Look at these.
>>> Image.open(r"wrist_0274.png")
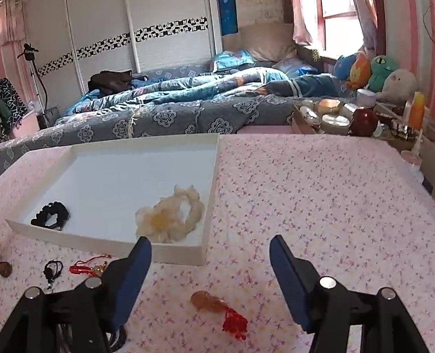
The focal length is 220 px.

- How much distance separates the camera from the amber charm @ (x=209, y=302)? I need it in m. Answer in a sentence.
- The camera sees the amber charm @ (x=209, y=302) at a depth of 0.178 m.
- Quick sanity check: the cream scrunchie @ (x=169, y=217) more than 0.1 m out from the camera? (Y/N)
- Y
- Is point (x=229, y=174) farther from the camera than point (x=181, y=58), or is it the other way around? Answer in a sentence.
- Of point (x=229, y=174) and point (x=181, y=58), the more distant from the viewpoint is point (x=181, y=58).
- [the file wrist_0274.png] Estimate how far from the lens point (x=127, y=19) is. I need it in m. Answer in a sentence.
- The z-distance from the camera to point (x=127, y=19) is 2.085 m.
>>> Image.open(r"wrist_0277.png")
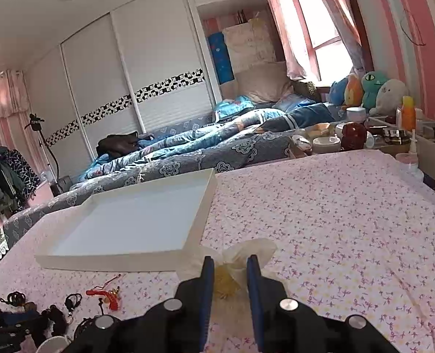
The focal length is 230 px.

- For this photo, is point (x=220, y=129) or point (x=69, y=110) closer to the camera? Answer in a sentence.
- Out of point (x=220, y=129) and point (x=69, y=110), closest to the camera is point (x=220, y=129).
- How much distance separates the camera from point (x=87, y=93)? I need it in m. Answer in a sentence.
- The camera depth at point (x=87, y=93) is 2.663 m.
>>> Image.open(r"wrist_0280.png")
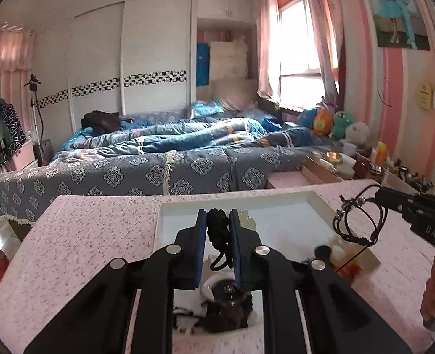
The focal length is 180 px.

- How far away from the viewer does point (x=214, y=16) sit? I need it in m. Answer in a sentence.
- The photo places point (x=214, y=16) at a depth of 1.814 m.
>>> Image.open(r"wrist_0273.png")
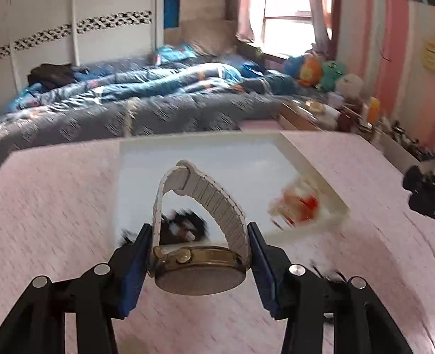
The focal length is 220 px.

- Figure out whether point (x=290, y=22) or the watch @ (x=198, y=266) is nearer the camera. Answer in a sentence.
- Comparing the watch @ (x=198, y=266) and point (x=290, y=22), the smaller distance from the camera belongs to the watch @ (x=198, y=266).
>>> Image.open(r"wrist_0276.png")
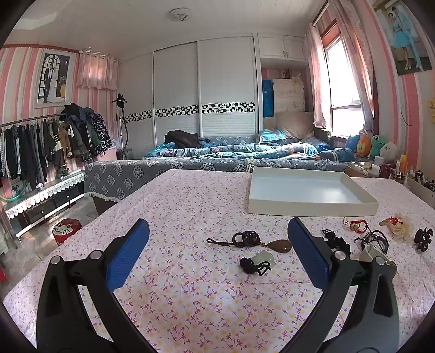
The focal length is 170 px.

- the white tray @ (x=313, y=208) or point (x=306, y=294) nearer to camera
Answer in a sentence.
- Between the white tray @ (x=313, y=208) and point (x=306, y=294), the one that comes first in depth is point (x=306, y=294).
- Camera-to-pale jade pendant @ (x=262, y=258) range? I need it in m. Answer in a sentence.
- The estimated depth of the pale jade pendant @ (x=262, y=258) from the camera is 0.205 m.
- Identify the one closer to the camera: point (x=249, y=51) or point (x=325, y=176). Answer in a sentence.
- Comparing point (x=249, y=51) and point (x=325, y=176), the smaller distance from the camera belongs to point (x=325, y=176).
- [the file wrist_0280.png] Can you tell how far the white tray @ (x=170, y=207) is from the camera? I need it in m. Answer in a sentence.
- The white tray @ (x=170, y=207) lies at roughly 0.327 m from the camera.
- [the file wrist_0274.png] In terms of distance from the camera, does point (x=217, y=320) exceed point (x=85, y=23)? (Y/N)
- N
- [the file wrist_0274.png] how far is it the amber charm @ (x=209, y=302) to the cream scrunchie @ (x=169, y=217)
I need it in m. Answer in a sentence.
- The amber charm @ (x=209, y=302) and the cream scrunchie @ (x=169, y=217) sit about 0.101 m from each other.
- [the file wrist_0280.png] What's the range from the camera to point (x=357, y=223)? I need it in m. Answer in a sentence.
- Judging by eye, point (x=357, y=223) is 0.309 m from the camera.
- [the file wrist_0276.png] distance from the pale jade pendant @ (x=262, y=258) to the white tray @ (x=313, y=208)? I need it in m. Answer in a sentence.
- Taking depth into account, the pale jade pendant @ (x=262, y=258) and the white tray @ (x=313, y=208) are 0.165 m apart.
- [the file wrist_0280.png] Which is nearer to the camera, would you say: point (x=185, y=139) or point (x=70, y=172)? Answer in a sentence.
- When point (x=185, y=139) and point (x=70, y=172) are compared by distance to the camera, the closer is point (x=70, y=172).
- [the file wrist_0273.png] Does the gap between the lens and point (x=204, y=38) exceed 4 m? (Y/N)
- N
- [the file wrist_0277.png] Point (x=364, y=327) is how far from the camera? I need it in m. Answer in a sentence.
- The photo places point (x=364, y=327) at a depth of 0.050 m.
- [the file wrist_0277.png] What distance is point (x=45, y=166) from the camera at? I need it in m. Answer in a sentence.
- Relative to the camera, point (x=45, y=166) sits at a depth of 2.932 m.
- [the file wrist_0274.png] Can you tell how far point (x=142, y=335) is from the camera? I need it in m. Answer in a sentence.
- The estimated depth of point (x=142, y=335) from the camera is 0.150 m.
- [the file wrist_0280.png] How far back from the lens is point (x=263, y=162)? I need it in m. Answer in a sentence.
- Along the camera's viewing axis, point (x=263, y=162) is 0.702 m out.
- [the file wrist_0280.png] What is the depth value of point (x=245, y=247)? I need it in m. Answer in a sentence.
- Along the camera's viewing axis, point (x=245, y=247) is 0.082 m out.
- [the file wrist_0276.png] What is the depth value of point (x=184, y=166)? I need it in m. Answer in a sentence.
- Looking through the camera, point (x=184, y=166) is about 0.919 m away.
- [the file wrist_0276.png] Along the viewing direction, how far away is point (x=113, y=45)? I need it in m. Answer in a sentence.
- Point (x=113, y=45) is at a depth of 2.105 m.
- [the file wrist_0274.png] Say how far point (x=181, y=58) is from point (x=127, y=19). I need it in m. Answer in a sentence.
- Point (x=181, y=58) and point (x=127, y=19) sit about 0.896 m from each other.
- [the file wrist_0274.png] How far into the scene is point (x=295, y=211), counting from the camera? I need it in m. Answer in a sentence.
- From where the picture was taken, point (x=295, y=211) is about 0.263 m away.
